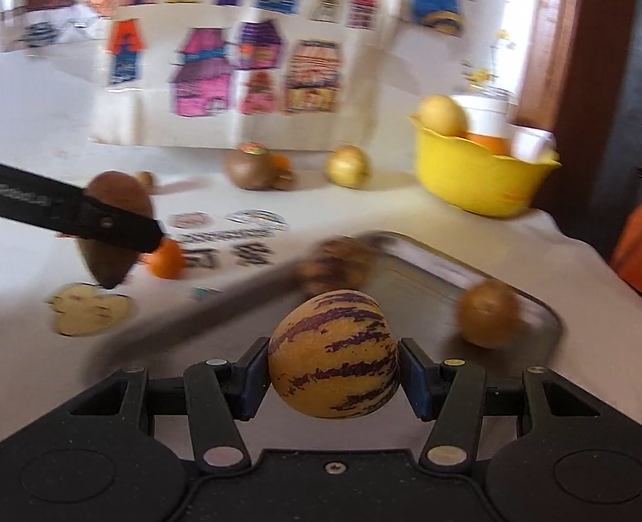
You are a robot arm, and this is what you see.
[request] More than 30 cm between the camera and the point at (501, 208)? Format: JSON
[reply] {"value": true}
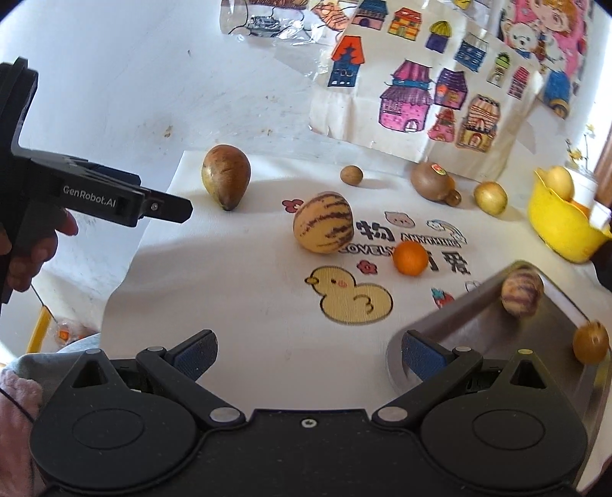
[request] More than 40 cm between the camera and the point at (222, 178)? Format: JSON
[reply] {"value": false}
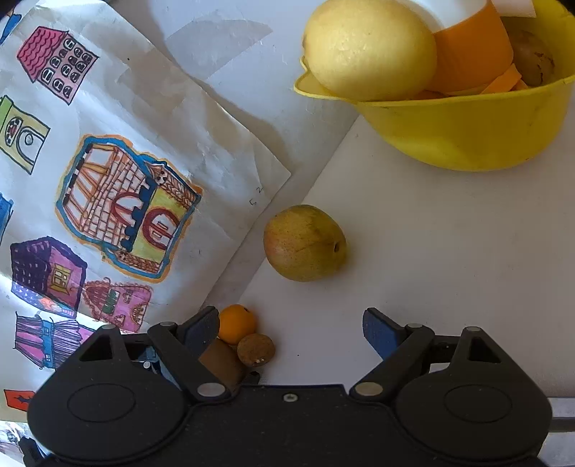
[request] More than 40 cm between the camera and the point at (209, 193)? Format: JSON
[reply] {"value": false}
